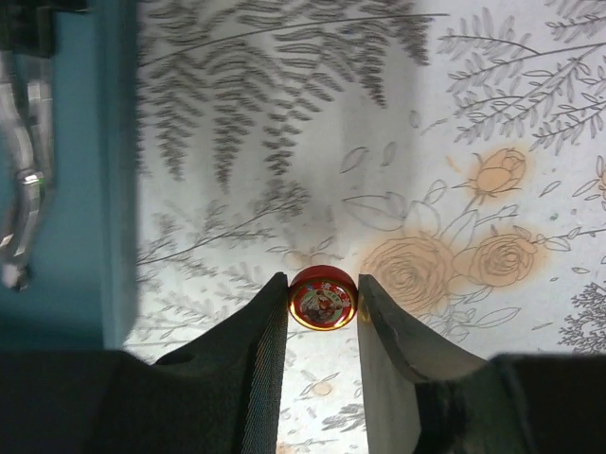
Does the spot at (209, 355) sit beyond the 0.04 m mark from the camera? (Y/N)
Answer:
Y
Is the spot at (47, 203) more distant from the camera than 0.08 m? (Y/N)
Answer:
Y
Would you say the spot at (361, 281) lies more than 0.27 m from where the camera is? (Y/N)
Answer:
N
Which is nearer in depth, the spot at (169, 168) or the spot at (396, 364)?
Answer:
the spot at (396, 364)
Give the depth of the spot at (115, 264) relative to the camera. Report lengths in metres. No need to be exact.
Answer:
0.16 m
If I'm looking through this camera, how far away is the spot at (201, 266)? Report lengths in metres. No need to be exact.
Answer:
0.18 m
